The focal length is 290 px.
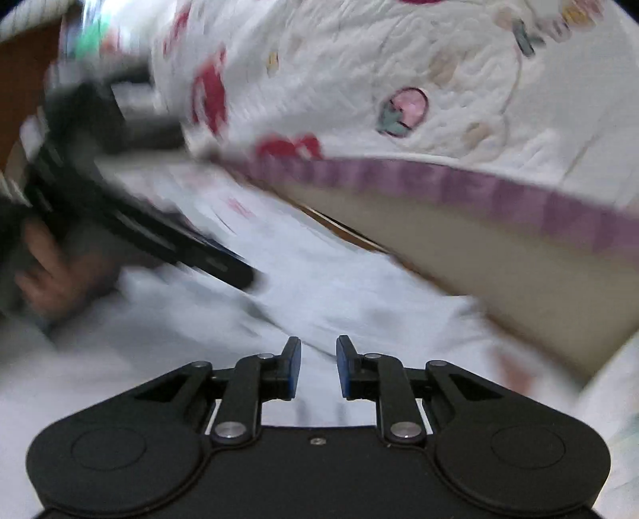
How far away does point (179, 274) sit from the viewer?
0.933ft

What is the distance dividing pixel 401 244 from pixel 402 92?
0.665ft

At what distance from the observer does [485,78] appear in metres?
0.228

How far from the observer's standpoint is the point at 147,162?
0.541 m

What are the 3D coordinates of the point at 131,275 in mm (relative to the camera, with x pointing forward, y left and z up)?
(269, 192, 2)

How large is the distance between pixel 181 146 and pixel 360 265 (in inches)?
20.02

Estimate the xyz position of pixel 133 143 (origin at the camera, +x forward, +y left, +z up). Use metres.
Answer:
(0.505, 0.389, 0.285)

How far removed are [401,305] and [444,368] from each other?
0.195 m

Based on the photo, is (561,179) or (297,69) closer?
(561,179)

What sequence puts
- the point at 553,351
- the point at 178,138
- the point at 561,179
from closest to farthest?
1. the point at 561,179
2. the point at 553,351
3. the point at 178,138

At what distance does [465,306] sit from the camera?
0.315m

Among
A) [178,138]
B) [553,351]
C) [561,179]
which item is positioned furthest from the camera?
[178,138]

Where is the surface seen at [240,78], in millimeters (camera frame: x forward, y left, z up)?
(522, 161, 424)

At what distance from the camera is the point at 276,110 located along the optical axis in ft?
1.557

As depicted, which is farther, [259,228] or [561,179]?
[259,228]

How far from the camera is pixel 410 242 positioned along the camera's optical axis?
0.378 meters

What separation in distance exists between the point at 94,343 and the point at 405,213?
1.219 feet

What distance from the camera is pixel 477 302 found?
32.9cm

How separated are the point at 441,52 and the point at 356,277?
0.288 m

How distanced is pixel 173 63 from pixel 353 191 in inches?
33.80

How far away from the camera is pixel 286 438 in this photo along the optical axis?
5.5 centimetres

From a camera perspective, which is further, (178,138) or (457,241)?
(178,138)

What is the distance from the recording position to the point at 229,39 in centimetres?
51.6
